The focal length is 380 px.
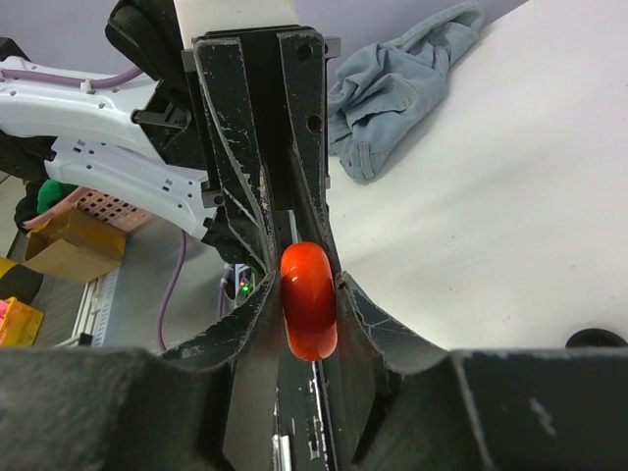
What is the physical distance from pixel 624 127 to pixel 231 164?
45.6 cm

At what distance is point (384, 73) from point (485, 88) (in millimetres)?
155

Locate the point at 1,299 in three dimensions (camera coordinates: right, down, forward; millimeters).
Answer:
(-2218, 448, 2691)

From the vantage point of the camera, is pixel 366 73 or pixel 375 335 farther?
pixel 366 73

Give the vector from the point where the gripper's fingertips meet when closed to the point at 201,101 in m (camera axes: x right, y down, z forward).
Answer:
(-0.057, -0.087, 0.050)

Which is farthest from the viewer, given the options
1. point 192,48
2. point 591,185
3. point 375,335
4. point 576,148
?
point 576,148

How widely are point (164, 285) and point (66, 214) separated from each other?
0.913 feet

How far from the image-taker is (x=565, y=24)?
1.751 ft

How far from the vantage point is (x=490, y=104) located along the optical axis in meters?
0.536

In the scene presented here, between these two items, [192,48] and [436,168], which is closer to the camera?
[192,48]

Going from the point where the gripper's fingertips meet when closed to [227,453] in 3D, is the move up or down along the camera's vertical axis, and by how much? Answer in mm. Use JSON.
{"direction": "down", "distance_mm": 19}

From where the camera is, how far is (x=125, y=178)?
1.485 feet

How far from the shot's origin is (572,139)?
44.6 cm

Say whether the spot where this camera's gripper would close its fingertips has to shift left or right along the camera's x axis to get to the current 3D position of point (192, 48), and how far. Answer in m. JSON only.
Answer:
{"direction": "left", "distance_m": 0.051}

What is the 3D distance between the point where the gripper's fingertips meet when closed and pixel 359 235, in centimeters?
40.4

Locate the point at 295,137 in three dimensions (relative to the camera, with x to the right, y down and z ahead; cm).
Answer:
(-0.8, -4.6, 18.0)

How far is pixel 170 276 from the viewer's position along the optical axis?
0.740 meters

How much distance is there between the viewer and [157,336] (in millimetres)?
665

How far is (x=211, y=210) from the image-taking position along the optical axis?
0.487 m

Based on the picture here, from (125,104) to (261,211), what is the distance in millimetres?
226

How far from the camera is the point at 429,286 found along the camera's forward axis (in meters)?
0.453

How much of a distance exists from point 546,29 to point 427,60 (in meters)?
0.166

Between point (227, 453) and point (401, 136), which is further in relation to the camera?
point (401, 136)

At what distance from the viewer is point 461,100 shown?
568mm

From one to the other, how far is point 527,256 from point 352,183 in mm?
278

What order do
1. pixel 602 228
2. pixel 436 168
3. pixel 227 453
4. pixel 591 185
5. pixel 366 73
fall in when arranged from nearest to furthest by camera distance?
1. pixel 227 453
2. pixel 602 228
3. pixel 591 185
4. pixel 436 168
5. pixel 366 73

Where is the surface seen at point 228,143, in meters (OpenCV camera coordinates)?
(-0.039, -0.043, 0.175)
